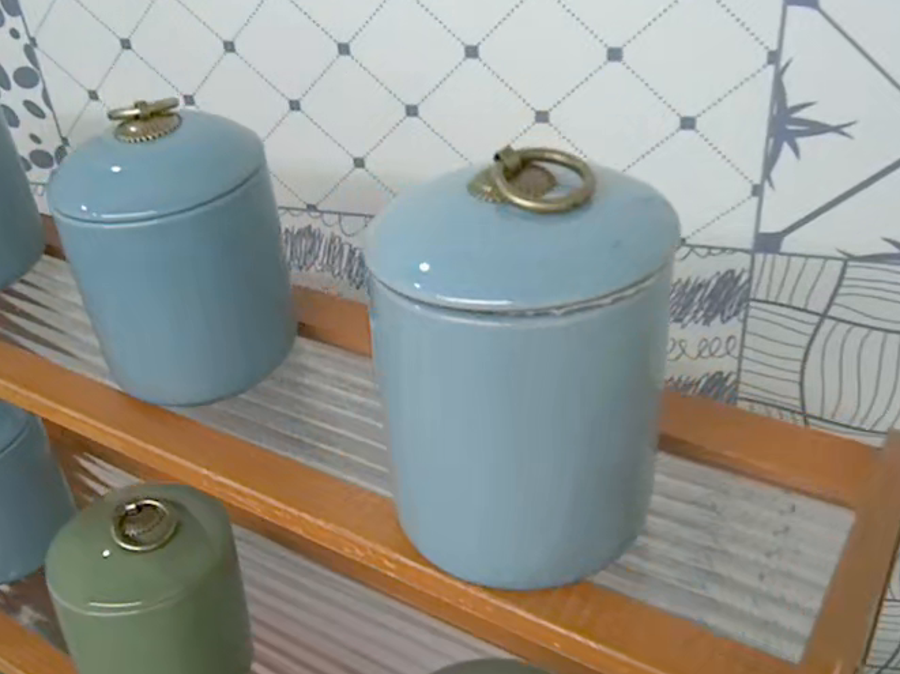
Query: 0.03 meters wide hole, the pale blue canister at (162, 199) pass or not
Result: No
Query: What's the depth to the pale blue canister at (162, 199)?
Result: I'd estimate 0.292 meters.
